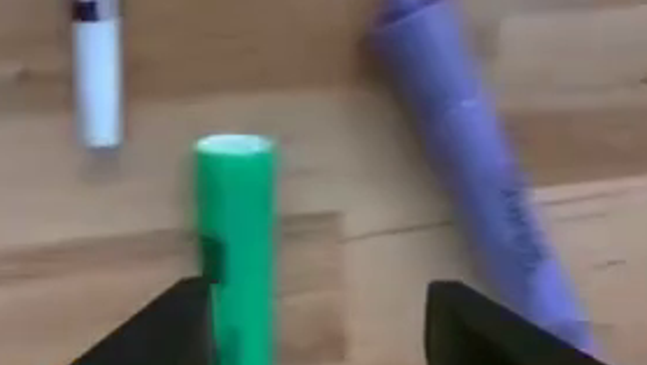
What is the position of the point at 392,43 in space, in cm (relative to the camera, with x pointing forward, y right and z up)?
(17.0, 1.5, 3.1)

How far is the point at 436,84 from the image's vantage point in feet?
0.56

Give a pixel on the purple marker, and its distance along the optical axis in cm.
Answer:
(480, 194), 18.1 cm

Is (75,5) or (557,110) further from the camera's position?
(557,110)

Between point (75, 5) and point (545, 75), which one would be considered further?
point (545, 75)

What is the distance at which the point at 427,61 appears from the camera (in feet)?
0.56

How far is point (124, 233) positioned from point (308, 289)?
1.94 inches

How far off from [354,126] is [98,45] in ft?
0.21

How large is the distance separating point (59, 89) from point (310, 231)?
0.07 m

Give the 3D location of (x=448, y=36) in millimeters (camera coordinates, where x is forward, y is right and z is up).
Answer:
(170, 27, 32)

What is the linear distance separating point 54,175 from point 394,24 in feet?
0.28

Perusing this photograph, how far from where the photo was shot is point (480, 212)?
18.4cm

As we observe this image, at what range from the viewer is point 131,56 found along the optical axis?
17.0cm

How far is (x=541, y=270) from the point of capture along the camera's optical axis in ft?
0.62

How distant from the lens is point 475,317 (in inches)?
3.70

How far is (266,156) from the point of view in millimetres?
173

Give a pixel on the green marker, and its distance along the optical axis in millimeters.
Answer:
(231,333), 181 millimeters

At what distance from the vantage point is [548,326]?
19.5 cm

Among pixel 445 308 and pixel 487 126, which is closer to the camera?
pixel 445 308
